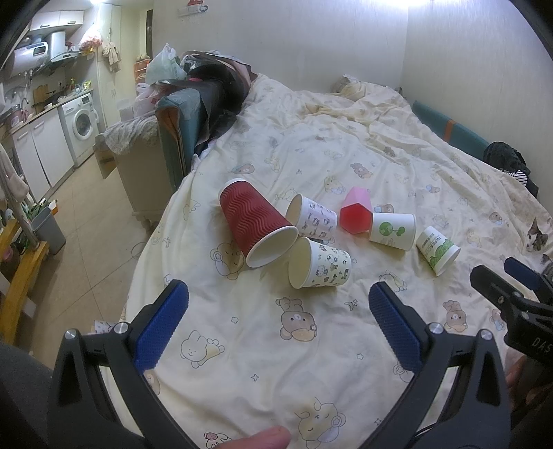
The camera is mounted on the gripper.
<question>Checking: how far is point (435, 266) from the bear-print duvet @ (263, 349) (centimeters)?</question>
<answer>Just about 33.0 centimeters.</answer>
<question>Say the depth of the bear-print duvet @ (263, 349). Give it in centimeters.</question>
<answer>22.1 centimeters, roughly.</answer>
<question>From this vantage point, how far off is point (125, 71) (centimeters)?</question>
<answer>It's about 183.8 centimeters away.</answer>
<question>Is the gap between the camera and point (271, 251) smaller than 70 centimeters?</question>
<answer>yes</answer>
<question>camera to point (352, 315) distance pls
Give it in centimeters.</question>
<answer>Around 26.7 centimeters.</answer>
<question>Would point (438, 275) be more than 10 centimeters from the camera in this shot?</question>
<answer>yes</answer>
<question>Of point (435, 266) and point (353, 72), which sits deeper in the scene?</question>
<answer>Point (353, 72), it's more distant.</answer>
